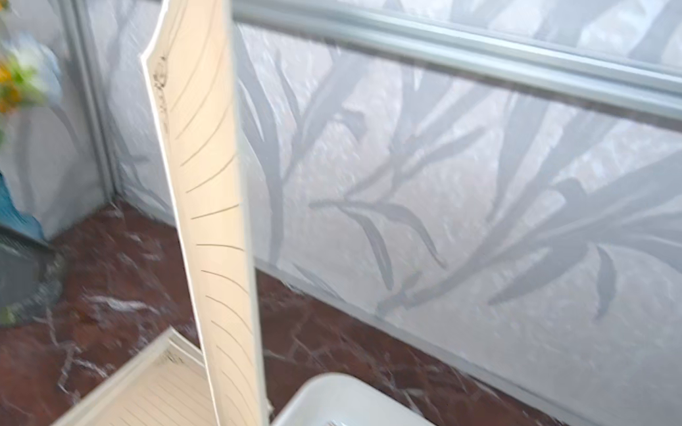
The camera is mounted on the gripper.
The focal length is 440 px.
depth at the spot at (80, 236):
74.1 cm
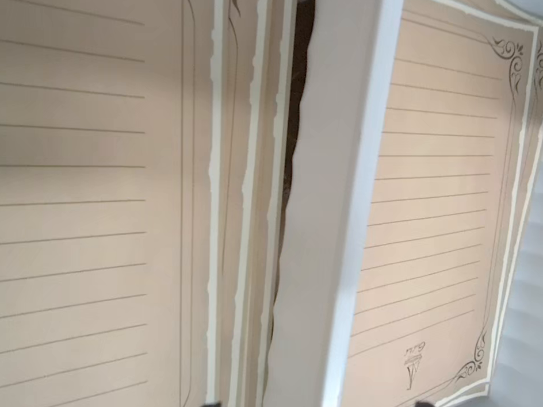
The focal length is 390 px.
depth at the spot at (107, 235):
15.1 cm
